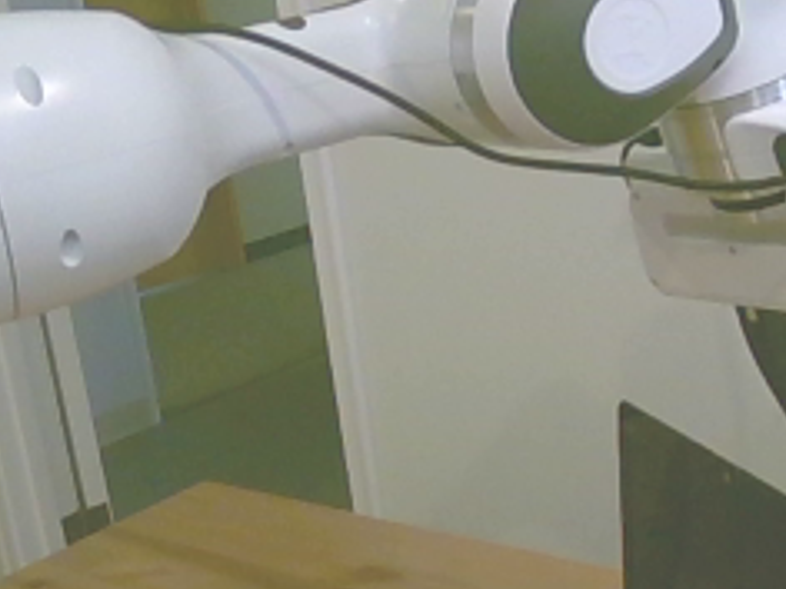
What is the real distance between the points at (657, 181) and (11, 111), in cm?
36.9
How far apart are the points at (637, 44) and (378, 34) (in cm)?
13.9
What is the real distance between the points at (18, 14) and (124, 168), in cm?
6.6
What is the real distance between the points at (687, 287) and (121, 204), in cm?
36.6
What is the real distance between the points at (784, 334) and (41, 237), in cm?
41.2
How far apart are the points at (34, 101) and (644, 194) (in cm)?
36.9
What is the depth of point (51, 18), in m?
0.447
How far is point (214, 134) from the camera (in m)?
0.551
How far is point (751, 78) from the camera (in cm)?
57.7
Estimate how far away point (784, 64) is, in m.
0.576
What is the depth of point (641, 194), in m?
0.698
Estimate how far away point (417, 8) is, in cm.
59.1
